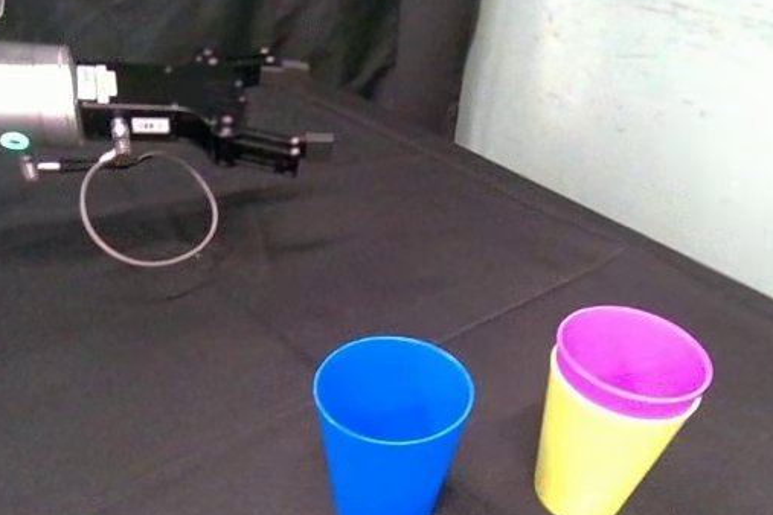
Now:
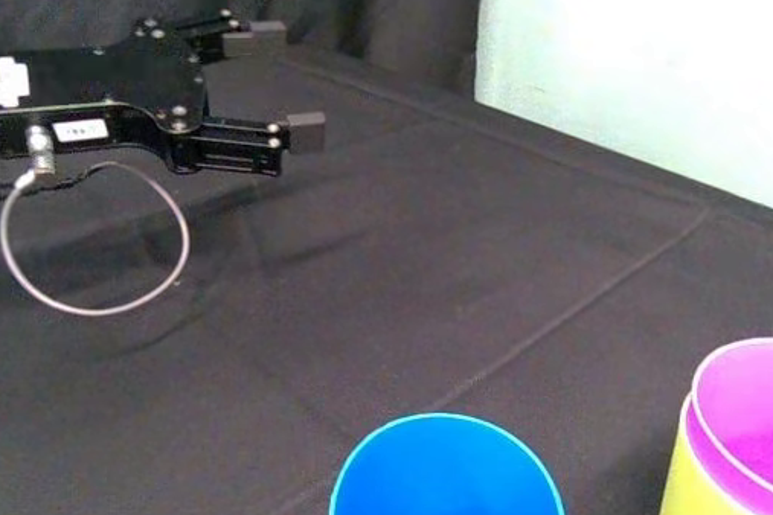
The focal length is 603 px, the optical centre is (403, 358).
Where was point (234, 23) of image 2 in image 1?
[270, 59]
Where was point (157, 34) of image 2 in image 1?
[212, 61]
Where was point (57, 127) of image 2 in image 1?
[134, 120]
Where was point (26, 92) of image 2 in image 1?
[115, 93]
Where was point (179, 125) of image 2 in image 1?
[226, 130]
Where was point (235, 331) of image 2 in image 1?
[243, 295]
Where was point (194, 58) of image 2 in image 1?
[239, 82]
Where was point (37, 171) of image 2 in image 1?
[118, 151]
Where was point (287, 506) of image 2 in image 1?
[279, 415]
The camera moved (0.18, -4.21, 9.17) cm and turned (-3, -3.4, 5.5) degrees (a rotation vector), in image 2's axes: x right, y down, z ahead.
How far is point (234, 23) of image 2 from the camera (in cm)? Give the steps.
In image 1: (270, 59)
Lens distortion: small
Corrected for the turn = (270, 59) rotated by (3, 3.4, -5.5) degrees = (274, 36)
Shift in x = 274 − 234 = 40 px
Pixels from centre = 274 − 403 = -129 px
Depth = (focal length × move right − pixels from centre × move ahead) / shift = (603 × 0.18 − (-129) × 9.17) / 40 = (108.54 − (-1182.93)) / 40 = 1291.47 / 40 = 32.3 cm
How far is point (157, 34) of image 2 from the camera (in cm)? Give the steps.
In image 1: (212, 61)
Lens distortion: small
Corrected for the turn = (212, 61) rotated by (3, 3.4, -5.5) degrees = (217, 45)
Shift in x = 217 − 157 = 60 px
Pixels from centre = 217 − 403 = -186 px
Depth = (focal length × move right − pixels from centre × move ahead) / shift = (603 × 0.18 − (-186) × 9.17) / 60 = (108.54 − (-1705.62)) / 60 = 1814.16 / 60 = 30.2 cm
